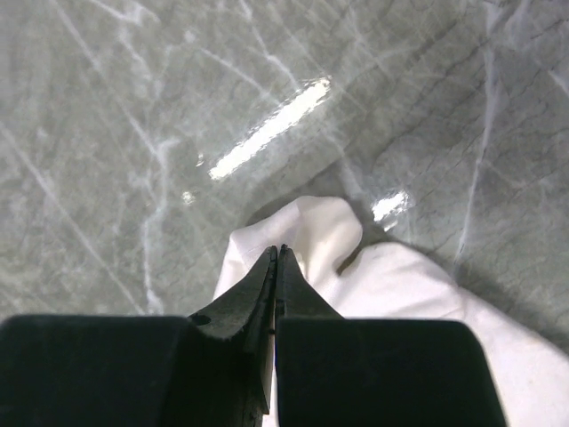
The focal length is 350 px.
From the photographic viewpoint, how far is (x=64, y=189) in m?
0.255

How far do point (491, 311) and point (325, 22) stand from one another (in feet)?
0.509

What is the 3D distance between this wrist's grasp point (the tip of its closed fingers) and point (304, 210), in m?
0.039

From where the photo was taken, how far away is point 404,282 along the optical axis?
0.596 ft

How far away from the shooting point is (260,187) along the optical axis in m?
0.193

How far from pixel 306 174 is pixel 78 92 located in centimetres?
14.5

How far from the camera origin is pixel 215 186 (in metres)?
0.204

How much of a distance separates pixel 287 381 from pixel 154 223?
0.229 meters

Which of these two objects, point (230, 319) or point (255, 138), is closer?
point (230, 319)

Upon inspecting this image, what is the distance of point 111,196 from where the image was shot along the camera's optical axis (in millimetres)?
240

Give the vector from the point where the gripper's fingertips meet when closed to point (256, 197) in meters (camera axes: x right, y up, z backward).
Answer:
(-0.015, 0.026, -0.049)

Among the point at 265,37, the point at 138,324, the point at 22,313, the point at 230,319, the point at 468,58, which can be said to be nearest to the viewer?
the point at 138,324

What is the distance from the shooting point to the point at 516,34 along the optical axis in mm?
122

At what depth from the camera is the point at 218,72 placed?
168mm

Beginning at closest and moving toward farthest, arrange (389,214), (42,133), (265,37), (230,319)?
(230,319) < (265,37) < (389,214) < (42,133)

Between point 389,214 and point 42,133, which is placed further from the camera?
point 42,133

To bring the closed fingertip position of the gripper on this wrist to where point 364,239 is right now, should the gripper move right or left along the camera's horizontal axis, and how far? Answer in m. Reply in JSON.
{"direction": "right", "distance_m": 0.044}

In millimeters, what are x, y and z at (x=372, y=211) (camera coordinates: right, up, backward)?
(41, 0, -176)

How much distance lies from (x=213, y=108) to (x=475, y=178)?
129 millimetres

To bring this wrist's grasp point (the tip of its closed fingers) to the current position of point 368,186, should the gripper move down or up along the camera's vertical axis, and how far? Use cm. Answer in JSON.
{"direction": "up", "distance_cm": 3.1}

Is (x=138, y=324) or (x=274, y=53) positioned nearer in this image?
(x=138, y=324)

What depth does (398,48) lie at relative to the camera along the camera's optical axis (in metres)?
0.137

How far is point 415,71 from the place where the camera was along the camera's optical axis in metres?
0.139

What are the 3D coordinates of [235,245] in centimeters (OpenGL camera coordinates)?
(-3.2, -1.9, -19.9)

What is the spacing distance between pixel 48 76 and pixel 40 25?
28 mm

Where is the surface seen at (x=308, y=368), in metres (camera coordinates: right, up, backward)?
(0.002, -0.014, -0.031)

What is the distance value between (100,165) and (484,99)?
0.222 meters
